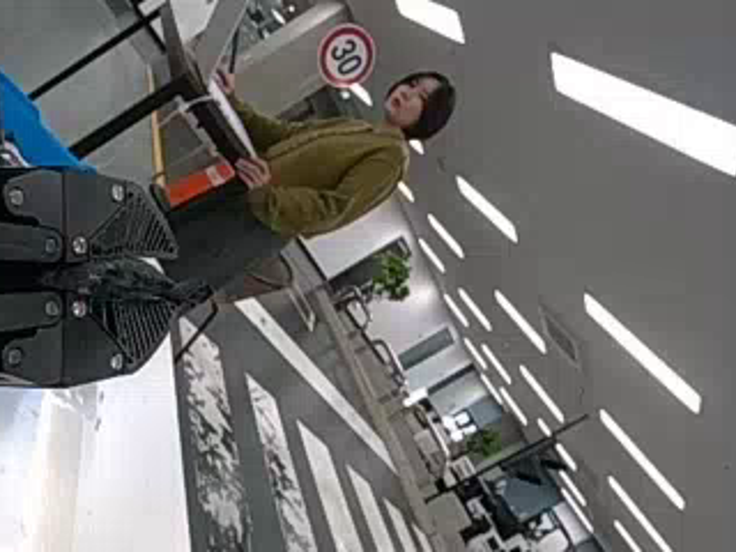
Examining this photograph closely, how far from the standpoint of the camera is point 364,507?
430.2cm

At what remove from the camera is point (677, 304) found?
3.52 m

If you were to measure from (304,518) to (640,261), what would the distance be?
286.2cm

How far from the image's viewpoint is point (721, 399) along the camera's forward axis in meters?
3.67

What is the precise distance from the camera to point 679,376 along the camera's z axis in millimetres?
3970

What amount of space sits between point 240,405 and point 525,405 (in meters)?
6.09

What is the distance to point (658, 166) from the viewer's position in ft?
9.68

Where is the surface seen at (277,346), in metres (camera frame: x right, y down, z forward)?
(-0.846, 0.647, 4.573)

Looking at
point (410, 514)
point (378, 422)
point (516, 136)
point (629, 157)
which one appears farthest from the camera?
point (378, 422)

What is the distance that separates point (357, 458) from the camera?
510.1 centimetres

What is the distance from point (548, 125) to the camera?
3.82m

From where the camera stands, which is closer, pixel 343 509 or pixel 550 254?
pixel 343 509

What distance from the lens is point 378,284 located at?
7733 mm

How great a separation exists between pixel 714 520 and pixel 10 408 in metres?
6.22

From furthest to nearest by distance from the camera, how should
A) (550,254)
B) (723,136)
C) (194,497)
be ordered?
(550,254), (723,136), (194,497)

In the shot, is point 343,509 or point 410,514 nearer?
point 343,509

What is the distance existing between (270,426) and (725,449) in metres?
3.48

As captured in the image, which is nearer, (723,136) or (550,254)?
(723,136)

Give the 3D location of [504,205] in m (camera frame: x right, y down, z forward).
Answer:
(1.448, -0.752, 5.439)

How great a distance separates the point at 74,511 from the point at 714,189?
306.7 centimetres

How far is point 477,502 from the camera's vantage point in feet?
25.92

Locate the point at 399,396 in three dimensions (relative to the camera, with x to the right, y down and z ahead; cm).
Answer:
(47.3, 190.7, 795.2)

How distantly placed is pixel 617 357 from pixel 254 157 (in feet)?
15.16
